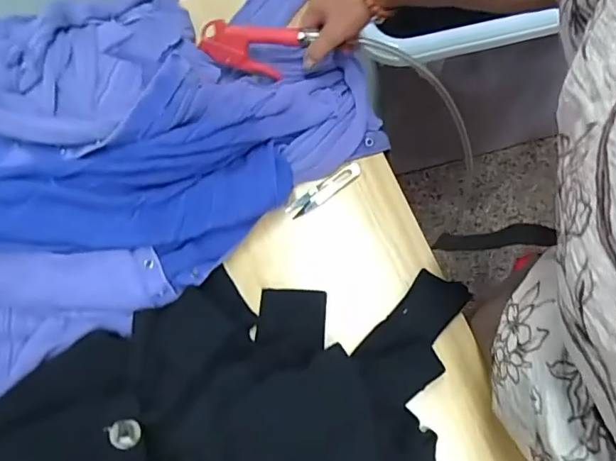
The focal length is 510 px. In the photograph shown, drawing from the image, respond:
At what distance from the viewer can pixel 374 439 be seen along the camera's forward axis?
49.4cm

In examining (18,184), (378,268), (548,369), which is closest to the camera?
(548,369)

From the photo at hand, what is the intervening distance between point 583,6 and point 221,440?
0.436 meters

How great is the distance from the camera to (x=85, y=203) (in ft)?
1.653

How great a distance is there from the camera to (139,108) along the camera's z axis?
0.536 meters

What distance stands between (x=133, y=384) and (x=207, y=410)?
3.57 inches

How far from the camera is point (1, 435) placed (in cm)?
47.8

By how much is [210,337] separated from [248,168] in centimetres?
19.6

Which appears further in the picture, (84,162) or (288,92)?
(288,92)

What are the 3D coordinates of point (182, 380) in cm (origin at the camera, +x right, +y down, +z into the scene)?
(-12.5, 15.2, 52.0)

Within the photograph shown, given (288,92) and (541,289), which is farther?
(288,92)

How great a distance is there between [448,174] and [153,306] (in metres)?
1.016

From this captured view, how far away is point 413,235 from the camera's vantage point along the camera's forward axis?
24.17 inches

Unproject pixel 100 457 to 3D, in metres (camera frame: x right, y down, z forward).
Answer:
(-0.187, 0.206, 0.471)

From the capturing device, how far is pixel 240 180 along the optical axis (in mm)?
590

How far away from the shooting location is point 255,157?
59.5cm

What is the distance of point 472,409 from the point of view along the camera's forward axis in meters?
0.529

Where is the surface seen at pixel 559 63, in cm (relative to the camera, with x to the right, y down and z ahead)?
(54.2, -36.1, 105.7)

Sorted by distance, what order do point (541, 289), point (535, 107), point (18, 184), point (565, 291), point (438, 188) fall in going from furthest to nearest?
point (438, 188) > point (535, 107) > point (18, 184) > point (541, 289) > point (565, 291)

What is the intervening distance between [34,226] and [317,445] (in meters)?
0.338

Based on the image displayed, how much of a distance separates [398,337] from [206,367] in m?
0.205

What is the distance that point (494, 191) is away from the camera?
4.438ft
